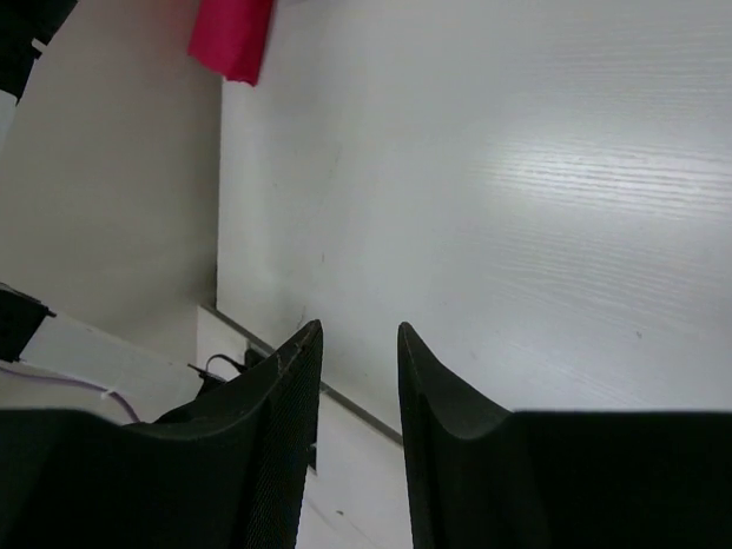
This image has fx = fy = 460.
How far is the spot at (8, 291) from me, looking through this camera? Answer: 440 millimeters
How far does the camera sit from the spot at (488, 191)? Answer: 404 millimeters
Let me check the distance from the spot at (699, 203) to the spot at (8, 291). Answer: 576 millimeters
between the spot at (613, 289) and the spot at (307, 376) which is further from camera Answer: The spot at (613, 289)
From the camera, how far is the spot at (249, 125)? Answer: 702 millimeters
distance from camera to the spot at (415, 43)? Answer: 445 millimeters
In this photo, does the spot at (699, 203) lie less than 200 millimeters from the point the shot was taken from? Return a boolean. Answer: False
